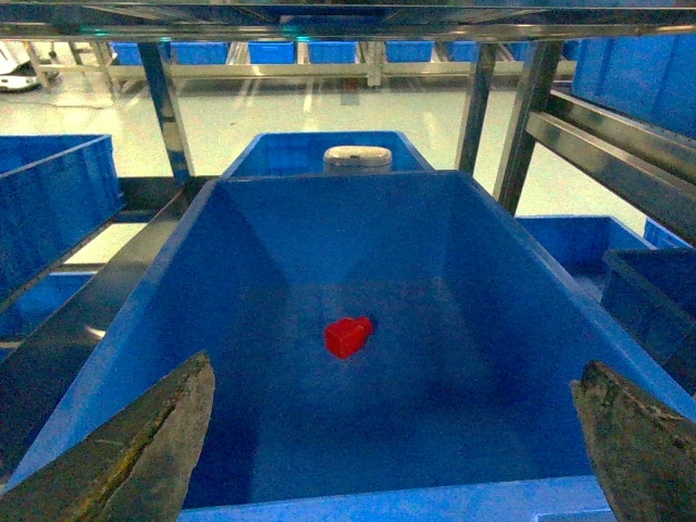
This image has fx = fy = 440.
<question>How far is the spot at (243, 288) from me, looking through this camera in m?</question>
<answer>Approximately 0.632 m.</answer>
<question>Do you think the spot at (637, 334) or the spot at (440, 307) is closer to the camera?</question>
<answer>It looks like the spot at (440, 307) is nearer.</answer>
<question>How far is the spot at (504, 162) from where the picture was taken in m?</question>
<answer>Roughly 1.008 m from the viewpoint.</answer>
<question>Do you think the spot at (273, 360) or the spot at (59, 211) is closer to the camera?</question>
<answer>Going with the spot at (273, 360).</answer>
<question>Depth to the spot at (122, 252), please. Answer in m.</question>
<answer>Around 0.700 m.</answer>
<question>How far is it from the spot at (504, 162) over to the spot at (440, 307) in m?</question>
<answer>Best guess: 0.539 m.</answer>
